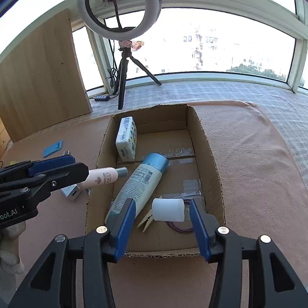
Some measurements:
Estimate the distance that separates the blue-capped bottle near (137, 185) and the pink-covered tabletop near (256, 154).
24.9 centimetres
What is the depth value of the spot at (169, 269)?
15.9 centimetres
How far from the camera would you say the pink-covered tabletop near (256, 154) is?
25.5 centimetres
Camera-to-blue-capped bottle near (137, 185) range?
21.6 centimetres
Would you say the spot at (206, 80) sits under 100 centimetres away from the camera?
Yes
is the spot at (281, 174) further away than 10 centimetres from cam
Yes
Are the camera and the spot at (251, 115) separated by more than 21 centimetres?
Yes
